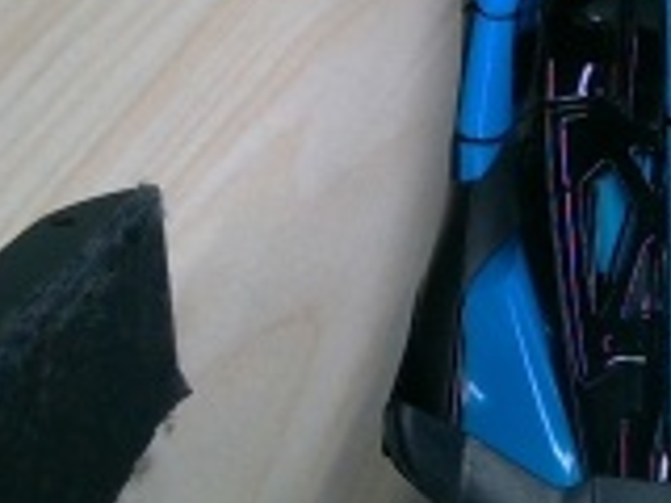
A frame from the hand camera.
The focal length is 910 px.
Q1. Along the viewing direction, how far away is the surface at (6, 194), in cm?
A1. The surface at (6, 194) sits about 17.5 centimetres away.

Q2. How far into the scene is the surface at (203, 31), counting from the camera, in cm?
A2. Looks like 18.7 centimetres.

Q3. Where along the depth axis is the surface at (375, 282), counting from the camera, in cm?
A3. I'd say 15.6 centimetres.

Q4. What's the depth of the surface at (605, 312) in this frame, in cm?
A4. That's 11.4 centimetres.

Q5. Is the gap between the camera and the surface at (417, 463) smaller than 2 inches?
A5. No.

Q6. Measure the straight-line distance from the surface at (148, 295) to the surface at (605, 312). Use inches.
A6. Somewhere around 2.3 inches.

